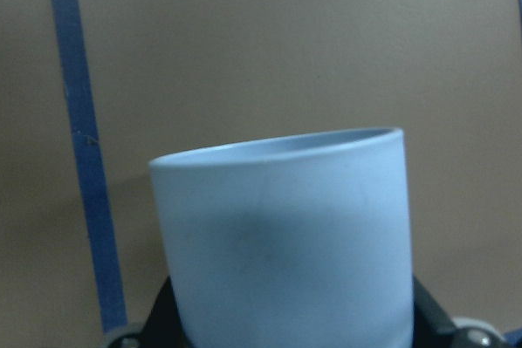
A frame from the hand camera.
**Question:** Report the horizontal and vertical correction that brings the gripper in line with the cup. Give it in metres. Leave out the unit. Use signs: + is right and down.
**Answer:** (-0.005, -0.045)

